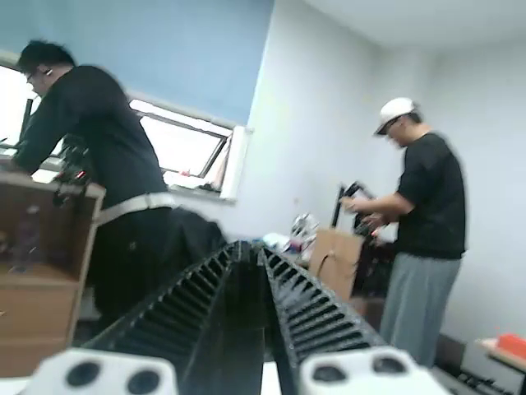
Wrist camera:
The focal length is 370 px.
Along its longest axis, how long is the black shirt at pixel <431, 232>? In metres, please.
0.63 m
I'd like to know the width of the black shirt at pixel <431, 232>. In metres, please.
0.31 m
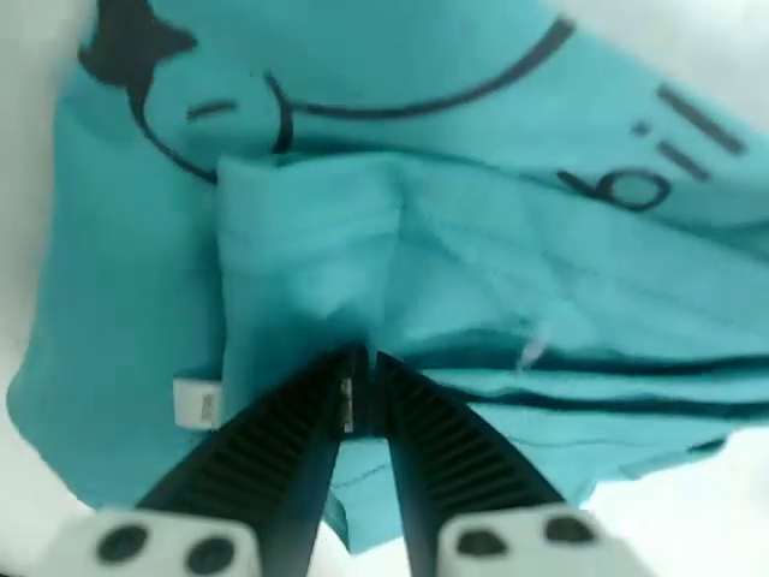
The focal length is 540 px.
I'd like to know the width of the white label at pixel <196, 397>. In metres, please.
0.01 m
